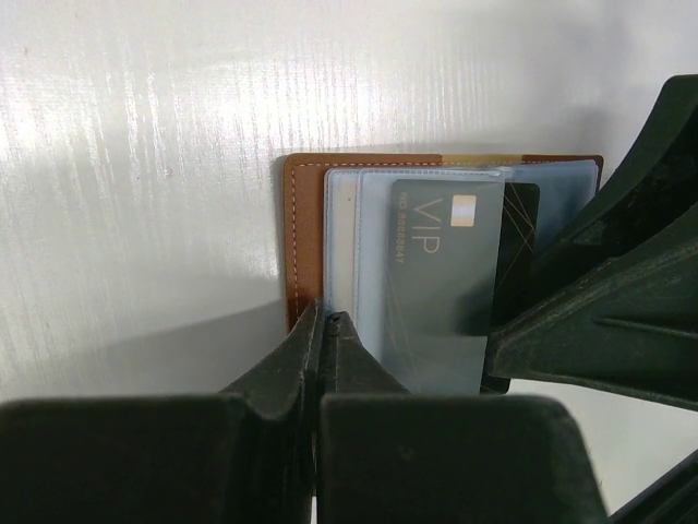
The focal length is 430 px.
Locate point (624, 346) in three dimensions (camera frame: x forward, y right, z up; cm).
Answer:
(13.5, 8.7, -2.5)

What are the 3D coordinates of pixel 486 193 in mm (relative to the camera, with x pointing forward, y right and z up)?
(144, 46, 25)

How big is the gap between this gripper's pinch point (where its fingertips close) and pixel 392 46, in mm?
99

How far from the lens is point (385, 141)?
15.6cm

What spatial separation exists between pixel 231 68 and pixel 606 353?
14.6 cm

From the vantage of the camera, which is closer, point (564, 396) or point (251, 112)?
point (251, 112)

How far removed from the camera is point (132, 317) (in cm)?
12.5

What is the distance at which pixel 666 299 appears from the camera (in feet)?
0.421

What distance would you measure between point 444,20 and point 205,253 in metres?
0.123

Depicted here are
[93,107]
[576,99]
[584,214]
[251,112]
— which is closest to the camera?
[93,107]

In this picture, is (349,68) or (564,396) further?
(564,396)

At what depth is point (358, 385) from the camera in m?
0.082

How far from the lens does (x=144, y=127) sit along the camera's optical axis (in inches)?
4.64

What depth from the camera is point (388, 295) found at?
0.149 meters

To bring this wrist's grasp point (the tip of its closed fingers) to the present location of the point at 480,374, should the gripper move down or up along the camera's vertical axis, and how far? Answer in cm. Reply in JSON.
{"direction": "down", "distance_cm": 2.1}

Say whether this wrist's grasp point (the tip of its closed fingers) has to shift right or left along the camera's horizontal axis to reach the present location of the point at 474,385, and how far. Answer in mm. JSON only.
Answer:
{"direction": "right", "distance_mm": 52}

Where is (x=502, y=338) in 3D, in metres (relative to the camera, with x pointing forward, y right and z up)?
(0.137, 0.048, -0.023)

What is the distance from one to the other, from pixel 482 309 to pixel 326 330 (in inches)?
2.51

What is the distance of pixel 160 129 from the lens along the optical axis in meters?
0.120

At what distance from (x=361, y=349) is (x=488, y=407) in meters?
0.073

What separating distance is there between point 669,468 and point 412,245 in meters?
0.346

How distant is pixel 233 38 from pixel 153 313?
85 mm

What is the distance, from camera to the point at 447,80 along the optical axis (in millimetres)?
165

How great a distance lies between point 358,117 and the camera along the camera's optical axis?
0.491 ft

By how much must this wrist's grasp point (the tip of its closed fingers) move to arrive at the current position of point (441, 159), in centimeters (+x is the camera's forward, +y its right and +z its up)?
(1.6, 4.1, 6.0)

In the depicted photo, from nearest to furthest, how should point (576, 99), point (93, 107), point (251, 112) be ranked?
point (93, 107) < point (251, 112) < point (576, 99)

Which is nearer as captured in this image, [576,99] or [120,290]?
[120,290]
